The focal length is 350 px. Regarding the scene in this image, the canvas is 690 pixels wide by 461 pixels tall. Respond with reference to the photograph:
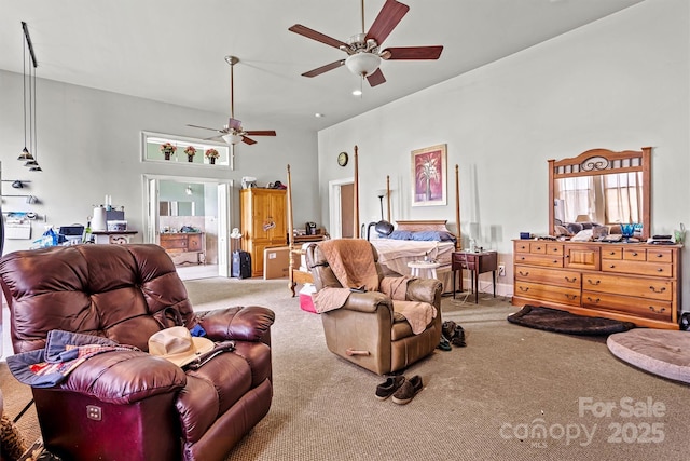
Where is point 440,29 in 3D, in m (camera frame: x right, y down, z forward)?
(1.15, -2.42, 4.17)

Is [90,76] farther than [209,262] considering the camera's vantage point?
No

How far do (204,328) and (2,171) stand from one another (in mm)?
5274

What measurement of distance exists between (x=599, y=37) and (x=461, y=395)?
14.4 feet

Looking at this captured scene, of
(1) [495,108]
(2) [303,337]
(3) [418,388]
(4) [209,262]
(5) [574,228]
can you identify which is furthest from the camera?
(4) [209,262]

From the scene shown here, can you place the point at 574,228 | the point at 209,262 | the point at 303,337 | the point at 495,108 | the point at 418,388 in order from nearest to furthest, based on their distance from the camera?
the point at 418,388
the point at 303,337
the point at 574,228
the point at 495,108
the point at 209,262

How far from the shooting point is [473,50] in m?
4.69

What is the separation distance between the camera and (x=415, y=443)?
1.81 m

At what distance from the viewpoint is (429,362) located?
9.20 ft

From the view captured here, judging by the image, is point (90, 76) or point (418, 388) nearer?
point (418, 388)

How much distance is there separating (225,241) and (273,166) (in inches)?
79.3

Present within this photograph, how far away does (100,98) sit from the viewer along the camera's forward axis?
19.3 ft

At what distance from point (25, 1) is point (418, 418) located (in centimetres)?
526

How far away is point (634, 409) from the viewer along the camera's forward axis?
6.81 ft

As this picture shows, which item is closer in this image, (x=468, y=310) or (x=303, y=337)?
(x=303, y=337)

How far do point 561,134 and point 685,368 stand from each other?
3.02m

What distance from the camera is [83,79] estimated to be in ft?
17.8

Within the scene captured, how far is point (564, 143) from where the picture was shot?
14.4 ft

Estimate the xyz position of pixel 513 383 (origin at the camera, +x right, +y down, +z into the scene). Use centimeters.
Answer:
(118, 107, 242)

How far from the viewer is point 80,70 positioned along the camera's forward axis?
5121 mm

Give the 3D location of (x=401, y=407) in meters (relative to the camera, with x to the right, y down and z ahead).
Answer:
(0.35, 1.10, 2.15)

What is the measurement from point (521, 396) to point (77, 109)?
23.5 feet

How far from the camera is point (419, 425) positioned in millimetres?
1958
